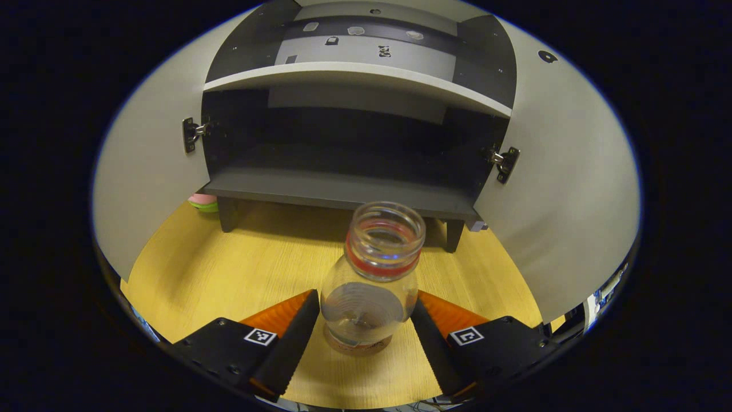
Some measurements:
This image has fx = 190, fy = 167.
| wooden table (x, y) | <229, 269> |
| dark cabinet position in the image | <343, 191> |
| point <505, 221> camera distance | 204 millimeters |
